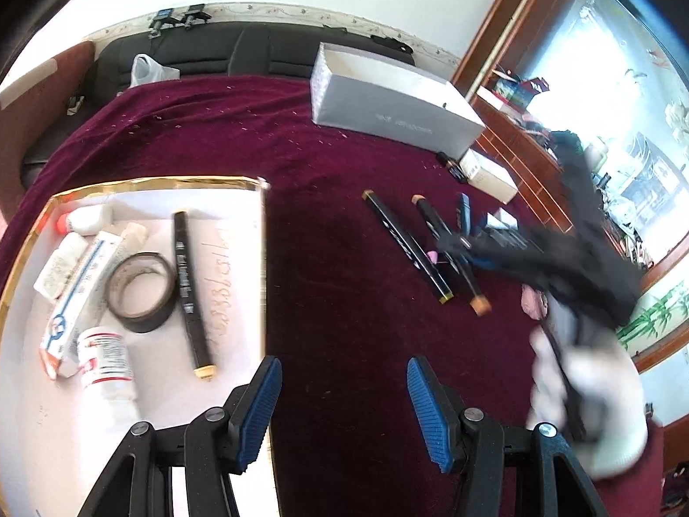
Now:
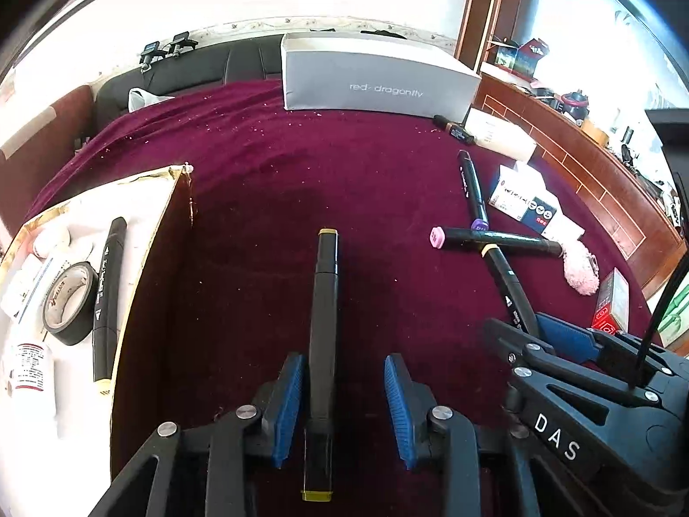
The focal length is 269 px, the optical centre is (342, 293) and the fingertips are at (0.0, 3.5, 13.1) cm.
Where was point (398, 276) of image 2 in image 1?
[420, 296]
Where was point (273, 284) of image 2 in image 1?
[333, 292]
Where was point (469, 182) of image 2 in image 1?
[463, 224]
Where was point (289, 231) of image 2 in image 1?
[336, 249]
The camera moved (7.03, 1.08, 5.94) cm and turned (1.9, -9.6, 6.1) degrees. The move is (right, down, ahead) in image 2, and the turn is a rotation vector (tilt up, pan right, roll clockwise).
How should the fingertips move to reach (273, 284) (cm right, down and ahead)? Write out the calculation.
Match in image 1: (333, 292)
Lens distortion: small
Corrected for the turn = (333, 292) rotated by (-1.9, 9.6, -6.1) degrees = (379, 300)
Shift in x = 379 - 273 = 106 px
Pixels from centre = 379 - 342 = 37 px
Depth = (focal length × move right - pixels from centre × move ahead) / shift = (269 × 7.03 - 37 × 5.94) / 106 = (1891.07 - 219.78) / 106 = 1671.29 / 106 = 15.8 cm
Right of the camera = (x - centre x) × depth / focal length = (273 - 342) × 15.8 / 269 = -4.1 cm
Down from the camera = (y - centre y) × depth / focal length = (284 - 293) × 15.8 / 269 = -0.5 cm
From the fingertips = (right, down, depth) - fingertips = (-4.1, -0.5, 15.8) - (0.0, 3.5, 13.1) = (-4.1, -4.0, 2.7) cm
Between the fingers? no
